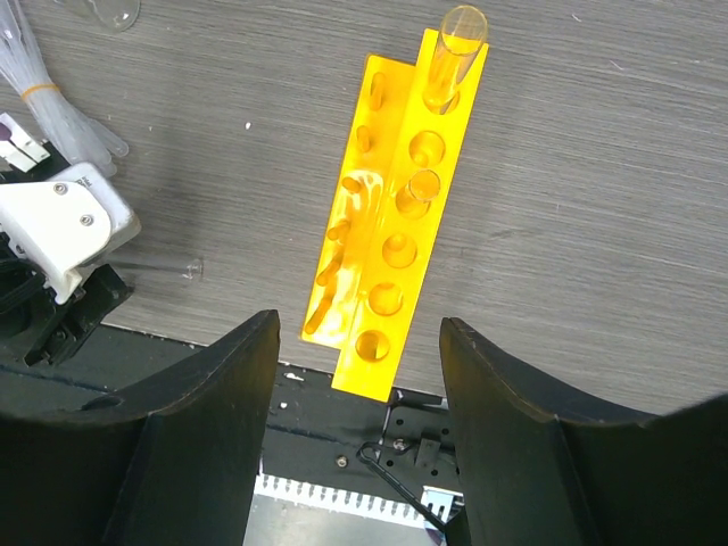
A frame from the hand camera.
How far does the yellow holed rack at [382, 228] sit to either side of the jaws, in centimetres? right: 1.3cm
How far off is the yellow holed rack from whoever took this picture, in centimetres? 27.4cm
